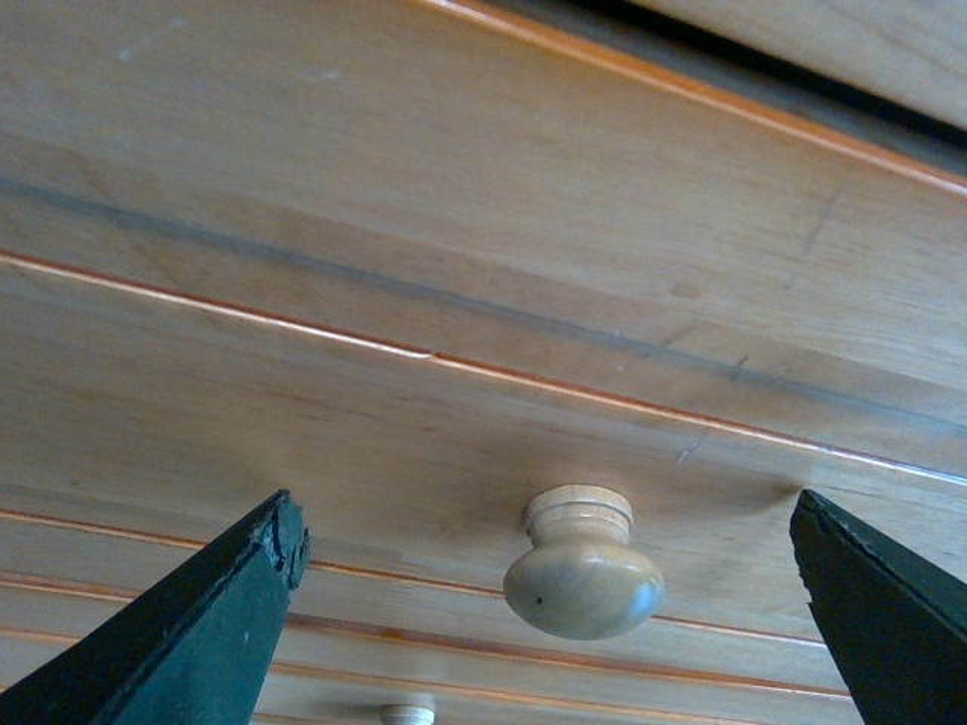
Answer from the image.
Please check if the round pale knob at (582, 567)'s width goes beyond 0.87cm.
yes
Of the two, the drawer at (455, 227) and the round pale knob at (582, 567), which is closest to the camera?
the drawer
